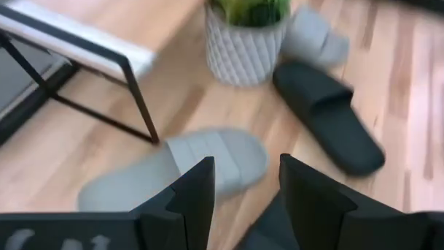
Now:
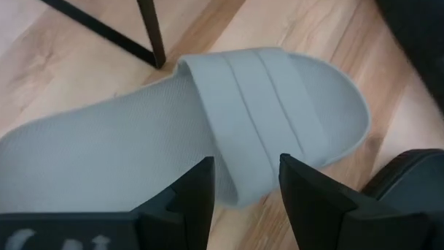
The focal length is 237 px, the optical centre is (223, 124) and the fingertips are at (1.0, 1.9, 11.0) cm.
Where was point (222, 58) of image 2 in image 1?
[183, 139]
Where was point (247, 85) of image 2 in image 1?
[196, 151]
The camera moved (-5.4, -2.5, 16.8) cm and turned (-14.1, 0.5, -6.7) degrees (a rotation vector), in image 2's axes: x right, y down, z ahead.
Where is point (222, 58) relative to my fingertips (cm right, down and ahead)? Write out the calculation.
In image 1: (183, 139)
Lens distortion: small
With the camera's turn undone = (183, 139) rotated by (14.1, -0.5, 6.7) degrees = (182, 75)
Disparity in x = 182 - 222 = -40 px
Pixels from centre = 182 - 223 = -41 px
Depth = (focal length * move right - pixels from centre * move ahead) / disparity = (237 * (-5.4) - (-41) * 16.8) / (-40) = (-1279.8 - (-688.8)) / (-40) = -591 / (-40) = 14.8 cm
Right of the camera = (x - centre x) * depth / focal length = (222 - 223) * 14.8 / 237 = -0.1 cm
Down from the camera = (y - centre y) * depth / focal length = (58 - 124) * 14.8 / 237 = -4.1 cm
From the fingertips = (right, down, depth) - fingertips = (-0.1, -4.1, 14.8) - (1.0, 1.9, 11.0) = (-1.1, -6.0, 3.8) cm
Is that point where the fingertips would close? no
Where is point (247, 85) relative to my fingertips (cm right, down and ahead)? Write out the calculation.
In image 1: (196, 151)
Lens distortion: small
With the camera's turn undone = (196, 151) rotated by (14.1, -0.5, 6.7) degrees = (194, 89)
Disparity in x = 194 - 247 = -53 px
Pixels from centre = 194 - 223 = -29 px
Depth = (focal length * move right - pixels from centre * move ahead) / disparity = (237 * (-5.4) - (-29) * 16.8) / (-53) = (-1279.8 - (-487.2)) / (-53) = -792.6 / (-53) = 15.0 cm
Right of the camera = (x - centre x) * depth / focal length = (247 - 223) * 15.0 / 237 = 1.5 cm
Down from the camera = (y - centre y) * depth / focal length = (85 - 124) * 15.0 / 237 = -2.5 cm
From the fingertips = (right, down, depth) - fingertips = (1.5, -2.5, 15.0) - (1.0, 1.9, 11.0) = (0.5, -4.4, 4.0) cm
Is that point where the fingertips would close? no
